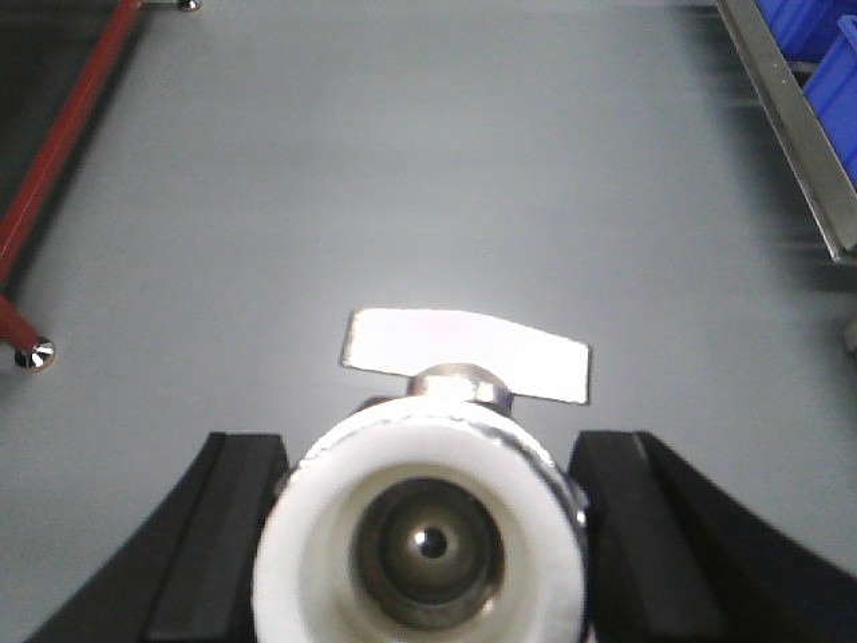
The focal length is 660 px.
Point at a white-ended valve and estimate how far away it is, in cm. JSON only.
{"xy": [426, 523], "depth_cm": 11.2}
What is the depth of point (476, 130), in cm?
171.5
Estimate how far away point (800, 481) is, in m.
1.245
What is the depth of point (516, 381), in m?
0.200
